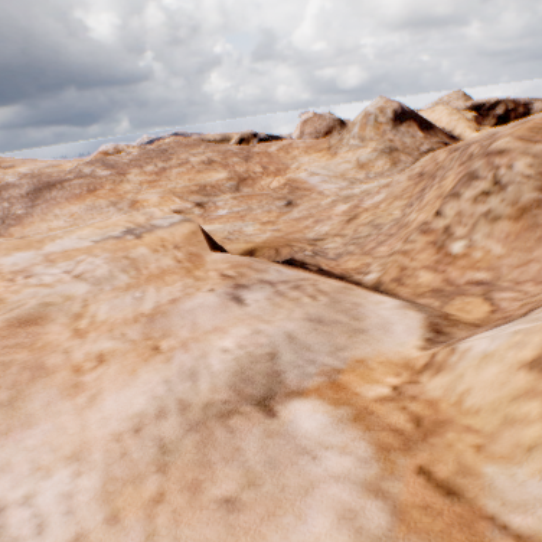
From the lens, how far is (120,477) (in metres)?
2.69

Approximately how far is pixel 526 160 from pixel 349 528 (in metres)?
5.67

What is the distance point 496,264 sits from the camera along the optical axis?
18.3ft

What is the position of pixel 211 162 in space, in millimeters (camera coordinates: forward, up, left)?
(22836, 4946, 2888)

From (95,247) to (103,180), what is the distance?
12743mm

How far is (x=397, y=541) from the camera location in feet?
6.86

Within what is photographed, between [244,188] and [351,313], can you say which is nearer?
[351,313]

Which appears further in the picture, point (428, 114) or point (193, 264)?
point (428, 114)

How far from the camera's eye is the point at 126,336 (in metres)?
4.46

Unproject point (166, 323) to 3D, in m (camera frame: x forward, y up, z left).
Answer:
(4.67, -0.56, 1.08)

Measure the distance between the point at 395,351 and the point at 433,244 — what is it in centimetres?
284

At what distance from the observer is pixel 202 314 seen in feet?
15.8

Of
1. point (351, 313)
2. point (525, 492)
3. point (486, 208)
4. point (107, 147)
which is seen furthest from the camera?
point (107, 147)

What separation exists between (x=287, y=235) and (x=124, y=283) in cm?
534

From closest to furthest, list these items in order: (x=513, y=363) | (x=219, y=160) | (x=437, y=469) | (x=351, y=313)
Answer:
1. (x=437, y=469)
2. (x=513, y=363)
3. (x=351, y=313)
4. (x=219, y=160)

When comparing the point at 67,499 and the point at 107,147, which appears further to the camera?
the point at 107,147

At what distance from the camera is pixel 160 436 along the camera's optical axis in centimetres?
302

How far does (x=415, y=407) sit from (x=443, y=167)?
5.96 metres

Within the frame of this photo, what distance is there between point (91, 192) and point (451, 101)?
191 feet

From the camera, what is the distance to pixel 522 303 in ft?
15.1

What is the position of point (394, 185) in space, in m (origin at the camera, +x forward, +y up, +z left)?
(9.78, 1.63, -2.45)

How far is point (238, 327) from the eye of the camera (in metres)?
4.50

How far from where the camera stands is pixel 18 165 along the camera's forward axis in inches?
1795
